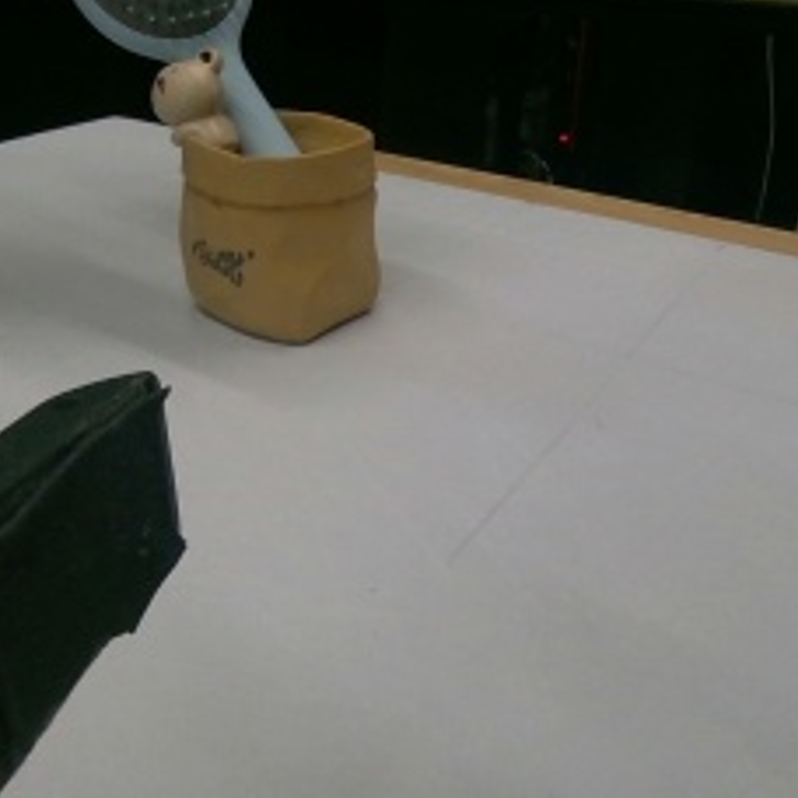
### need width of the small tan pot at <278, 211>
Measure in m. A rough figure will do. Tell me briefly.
Something like 0.08 m.

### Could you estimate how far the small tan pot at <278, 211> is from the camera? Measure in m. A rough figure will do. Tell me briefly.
Somewhere near 0.28 m.

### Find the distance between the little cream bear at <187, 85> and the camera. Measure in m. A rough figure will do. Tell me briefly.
0.28 m from the camera.

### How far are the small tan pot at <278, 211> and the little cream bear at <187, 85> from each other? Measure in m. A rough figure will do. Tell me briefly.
Roughly 0.06 m.

